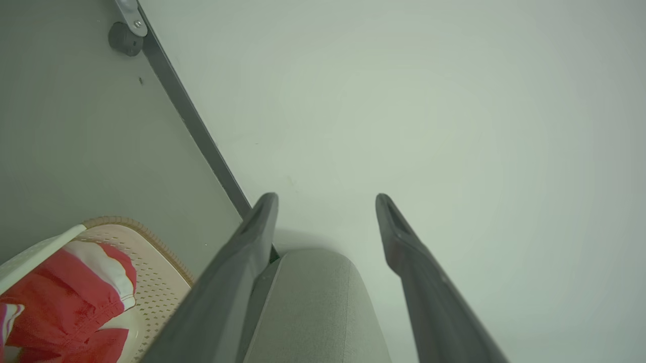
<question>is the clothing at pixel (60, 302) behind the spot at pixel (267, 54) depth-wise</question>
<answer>No.</answer>
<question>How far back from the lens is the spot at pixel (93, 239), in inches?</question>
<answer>That's 12.7 inches.</answer>
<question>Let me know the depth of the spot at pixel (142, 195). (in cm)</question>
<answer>Looks like 52.1 centimeters.</answer>
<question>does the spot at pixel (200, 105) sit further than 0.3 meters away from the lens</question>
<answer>Yes.</answer>
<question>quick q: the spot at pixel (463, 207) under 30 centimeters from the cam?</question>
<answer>No.</answer>
